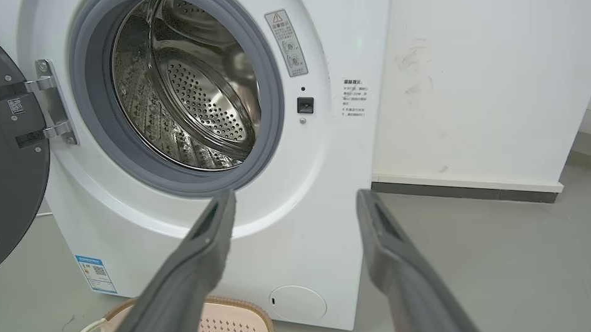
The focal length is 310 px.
- Which is closer: the surface at (x=530, y=307), the surface at (x=445, y=251)?
- The surface at (x=530, y=307).
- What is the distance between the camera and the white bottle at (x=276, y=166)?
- Not visible.
- Point to a white wall, then give the depth in cm.
- (x=491, y=65), 90.2 cm
